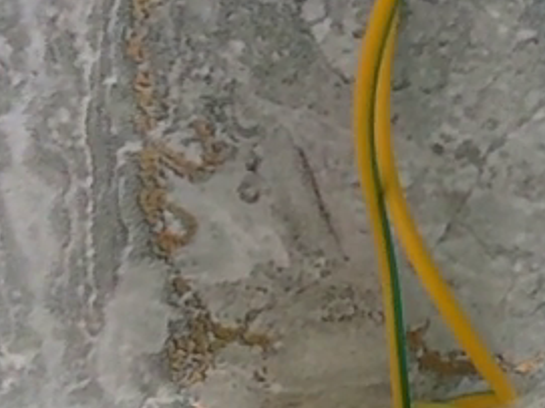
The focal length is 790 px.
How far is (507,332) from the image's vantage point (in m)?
0.091

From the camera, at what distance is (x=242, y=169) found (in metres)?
0.088

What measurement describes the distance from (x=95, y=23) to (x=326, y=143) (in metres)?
0.027

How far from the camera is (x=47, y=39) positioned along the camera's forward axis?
85 millimetres

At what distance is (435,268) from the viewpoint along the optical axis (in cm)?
8.9

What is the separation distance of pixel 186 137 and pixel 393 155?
0.023 m

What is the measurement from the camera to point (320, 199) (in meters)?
0.088

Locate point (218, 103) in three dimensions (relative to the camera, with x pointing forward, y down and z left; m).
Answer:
(0.086, -0.011, 0.006)

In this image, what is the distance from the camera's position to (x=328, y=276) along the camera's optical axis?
0.090 meters

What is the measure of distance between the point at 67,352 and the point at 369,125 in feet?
0.142

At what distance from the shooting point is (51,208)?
0.297 ft

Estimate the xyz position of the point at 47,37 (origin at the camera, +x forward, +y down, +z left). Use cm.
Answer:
(8.5, -1.8, 2.3)

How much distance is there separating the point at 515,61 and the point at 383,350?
0.037 metres

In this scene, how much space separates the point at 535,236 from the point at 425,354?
19 mm

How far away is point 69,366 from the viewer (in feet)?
0.314

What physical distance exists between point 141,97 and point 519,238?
0.045m

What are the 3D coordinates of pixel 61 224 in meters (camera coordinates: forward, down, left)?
(0.091, 0.002, 0.023)

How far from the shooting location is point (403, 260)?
0.292 feet
